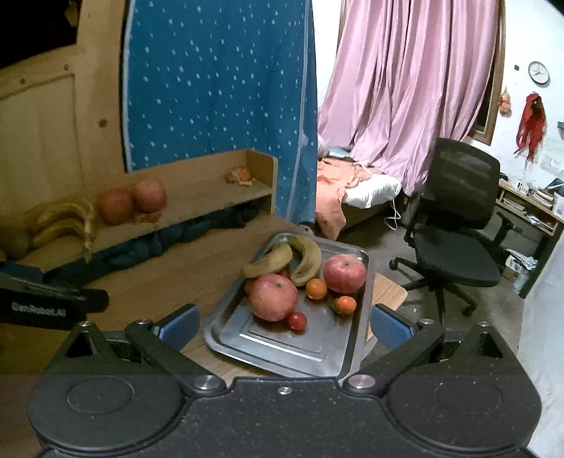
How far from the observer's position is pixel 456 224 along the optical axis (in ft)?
4.34

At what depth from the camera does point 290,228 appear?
1.901 feet

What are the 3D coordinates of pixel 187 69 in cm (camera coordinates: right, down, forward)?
(-19.2, -34.2, 41.3)

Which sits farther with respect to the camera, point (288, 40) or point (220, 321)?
point (288, 40)

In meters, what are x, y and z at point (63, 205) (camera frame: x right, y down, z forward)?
(-0.391, -0.066, 0.343)

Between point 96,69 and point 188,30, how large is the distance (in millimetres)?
190

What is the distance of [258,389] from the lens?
5.4 cm

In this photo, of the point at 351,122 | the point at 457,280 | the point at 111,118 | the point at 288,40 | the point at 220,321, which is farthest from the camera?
the point at 351,122

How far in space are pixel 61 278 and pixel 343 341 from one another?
461 mm

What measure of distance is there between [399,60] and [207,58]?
2.29 meters

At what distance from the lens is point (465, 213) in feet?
4.04

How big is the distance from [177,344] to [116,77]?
493mm

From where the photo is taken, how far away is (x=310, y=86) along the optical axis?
1.948 feet

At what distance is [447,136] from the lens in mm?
1747

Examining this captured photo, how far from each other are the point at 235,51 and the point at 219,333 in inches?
21.41

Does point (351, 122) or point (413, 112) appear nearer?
point (413, 112)

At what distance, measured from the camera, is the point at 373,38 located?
1.89 metres

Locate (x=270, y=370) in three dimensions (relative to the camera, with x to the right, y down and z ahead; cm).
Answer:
(-1.6, 14.9, 28.3)

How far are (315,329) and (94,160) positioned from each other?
19.40 inches

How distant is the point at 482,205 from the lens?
116.3 cm

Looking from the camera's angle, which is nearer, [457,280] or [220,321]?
[220,321]

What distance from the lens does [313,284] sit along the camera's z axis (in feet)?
1.30

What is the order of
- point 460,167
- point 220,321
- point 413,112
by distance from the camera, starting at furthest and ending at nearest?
1. point 413,112
2. point 460,167
3. point 220,321
